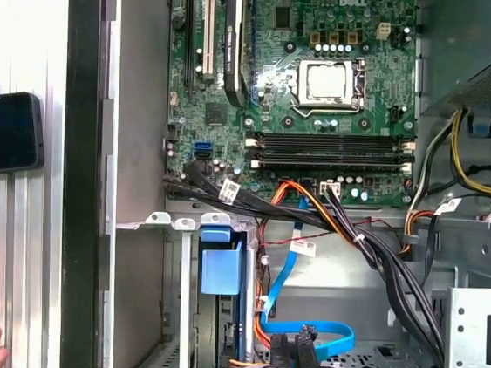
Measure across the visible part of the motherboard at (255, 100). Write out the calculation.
Real span ≈ 24.1 cm
Edge pixels: (169, 99), (414, 103)
Apparent span = √((414 − 169)² + (103 − 99)²) = 245 px
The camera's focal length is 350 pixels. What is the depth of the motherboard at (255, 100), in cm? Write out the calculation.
Depth = focal length × real span / apparent span = 350 × 24.1 / 245 = 34.4 cm
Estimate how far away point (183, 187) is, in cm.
29.3
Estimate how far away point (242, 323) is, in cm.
21.3
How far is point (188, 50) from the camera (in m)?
0.34
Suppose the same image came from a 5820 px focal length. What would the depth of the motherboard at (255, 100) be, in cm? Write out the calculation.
Depth = focal length × real span / apparent span = 5820 × 24.1 / 245 = 572.5 cm
